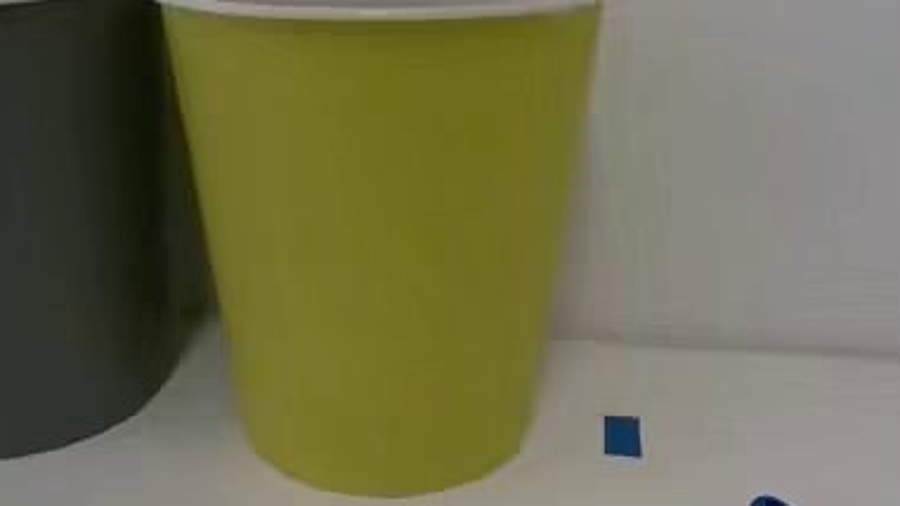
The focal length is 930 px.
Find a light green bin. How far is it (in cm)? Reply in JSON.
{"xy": [388, 216], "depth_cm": 37.1}
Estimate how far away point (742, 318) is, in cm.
56.8
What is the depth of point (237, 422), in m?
0.503
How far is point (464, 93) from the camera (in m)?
0.345
